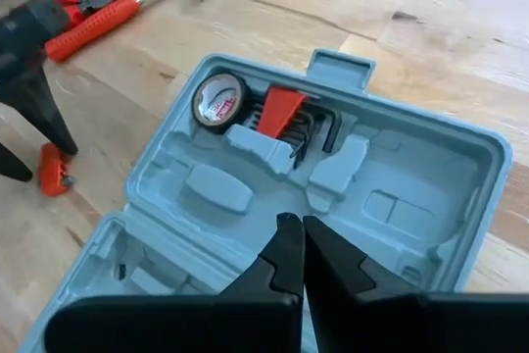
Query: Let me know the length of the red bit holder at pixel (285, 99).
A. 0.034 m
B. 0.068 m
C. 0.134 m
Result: A.
